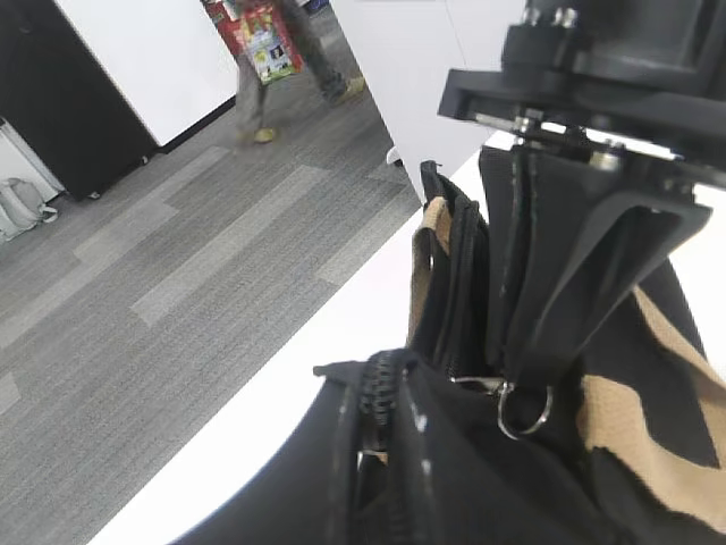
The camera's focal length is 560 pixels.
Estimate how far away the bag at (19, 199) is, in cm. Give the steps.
True span ≈ 29.2 cm
Endpoints: (11, 178), (31, 227)
Span in the image = √((31 - 11)² + (227 - 178)²) = 53 px
Distance from the camera = focal length · true span / span in the image = 560 · 29.2 / 53 = 308.5 cm
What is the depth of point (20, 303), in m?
2.544
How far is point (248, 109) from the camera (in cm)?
287.3
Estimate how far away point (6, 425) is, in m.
1.821
